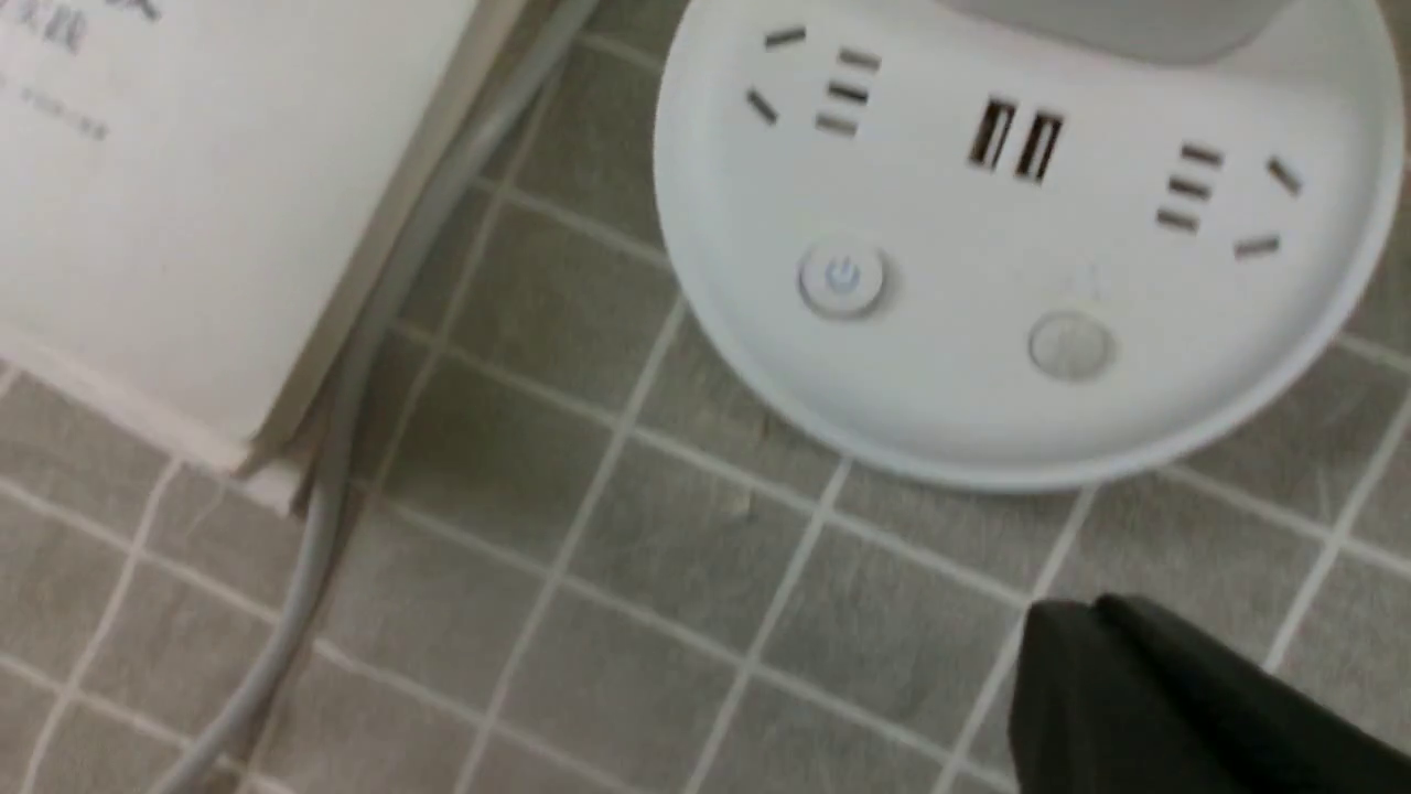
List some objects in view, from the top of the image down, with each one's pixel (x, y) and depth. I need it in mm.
- gray cable: [470, 153]; 205 mm
- white book: [202, 202]; 193 mm
- white round power strip: [945, 245]; 182 mm

